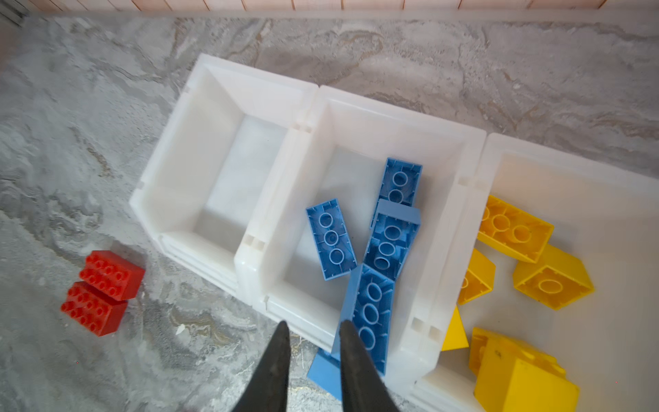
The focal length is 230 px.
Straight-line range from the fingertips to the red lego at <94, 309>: 30 cm.
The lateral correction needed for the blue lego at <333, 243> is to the right.
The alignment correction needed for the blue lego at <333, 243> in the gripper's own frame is 2 cm right and 4 cm down.
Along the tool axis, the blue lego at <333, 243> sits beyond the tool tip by 11 cm.
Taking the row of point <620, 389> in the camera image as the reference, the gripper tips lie above it.
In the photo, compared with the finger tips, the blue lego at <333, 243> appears higher.
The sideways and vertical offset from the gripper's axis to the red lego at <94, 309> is 24 cm left and 13 cm down.
